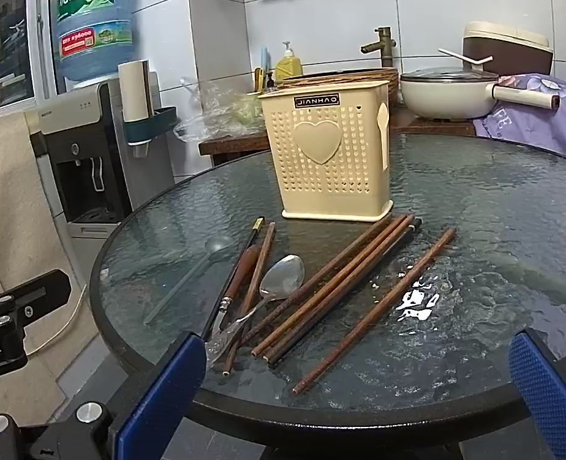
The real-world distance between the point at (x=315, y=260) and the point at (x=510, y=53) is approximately 100 centimetres.
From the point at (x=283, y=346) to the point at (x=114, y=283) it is 24 centimetres.
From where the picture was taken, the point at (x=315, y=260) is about 37 centimetres away.
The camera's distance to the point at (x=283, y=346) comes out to 26 centimetres.
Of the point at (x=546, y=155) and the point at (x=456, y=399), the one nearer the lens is the point at (x=456, y=399).
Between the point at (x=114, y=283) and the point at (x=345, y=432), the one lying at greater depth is the point at (x=114, y=283).
